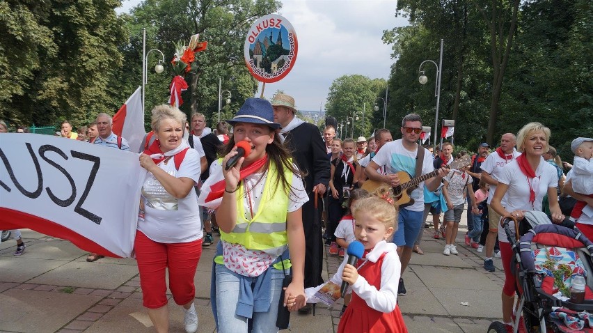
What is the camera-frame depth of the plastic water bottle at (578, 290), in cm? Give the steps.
Edge pixels: (579, 275), (576, 303)
Real size parallel to the image plane ≈ 20.8 cm
Apparent size = √((579 − 576)² + (303 − 275)²) = 28 px
Focal length ≈ 450 px
Depth = focal length × real size / apparent size = 450 × 20.8 / 28 = 334.3 cm
